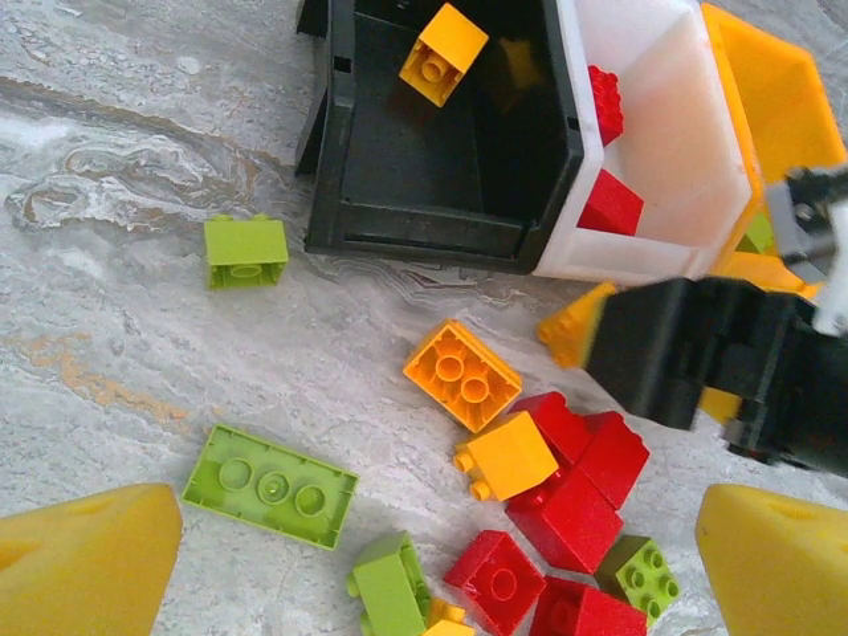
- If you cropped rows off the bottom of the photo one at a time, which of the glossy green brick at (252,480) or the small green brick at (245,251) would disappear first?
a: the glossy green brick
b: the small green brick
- a
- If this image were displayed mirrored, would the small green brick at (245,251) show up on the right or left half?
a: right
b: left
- a
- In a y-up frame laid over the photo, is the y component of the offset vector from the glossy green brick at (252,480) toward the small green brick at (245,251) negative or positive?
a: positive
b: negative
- a
